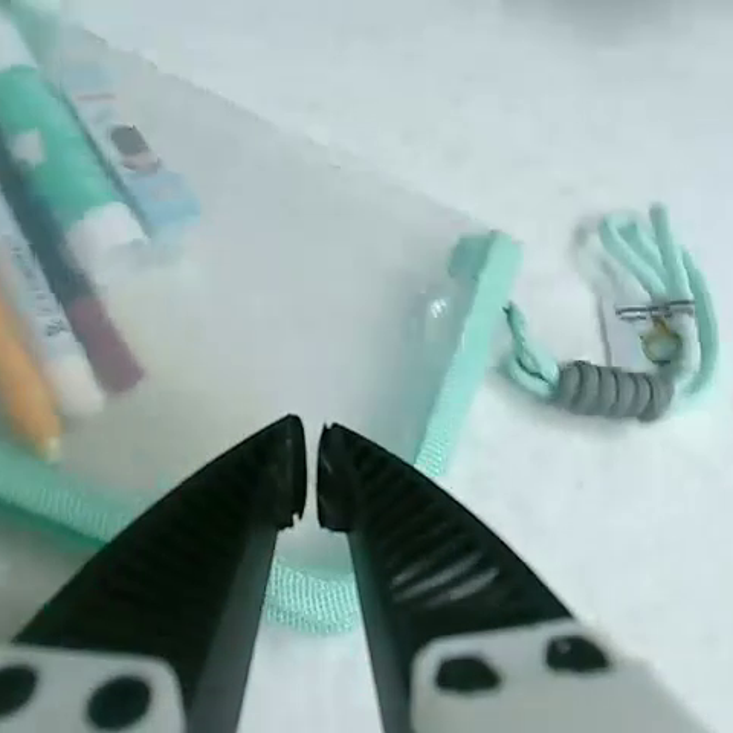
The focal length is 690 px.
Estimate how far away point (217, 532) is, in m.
0.104
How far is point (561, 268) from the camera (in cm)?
25.5
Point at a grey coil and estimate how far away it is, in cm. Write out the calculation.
Pixel: (616, 393)
Edges: (609, 418), (618, 368)
Size in pixels = sqrt((618 - 609)**2 + (418 - 368)**2) = 51 px
Real size ~ 1.8 cm
Distance = focal length * real size / size in pixels = 690 * 1.8 / 51 = 24.4 cm
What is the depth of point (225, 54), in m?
0.265
